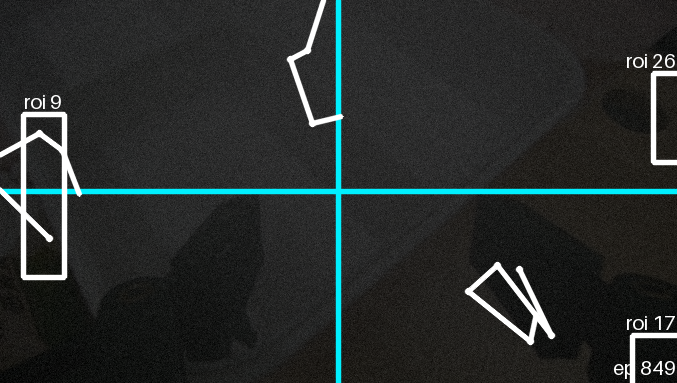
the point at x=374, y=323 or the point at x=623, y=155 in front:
the point at x=374, y=323
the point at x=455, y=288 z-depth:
20.6cm
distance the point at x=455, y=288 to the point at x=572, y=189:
11.7cm
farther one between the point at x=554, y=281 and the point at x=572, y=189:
the point at x=572, y=189
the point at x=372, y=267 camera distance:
8.4cm
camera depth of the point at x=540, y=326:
7.1cm
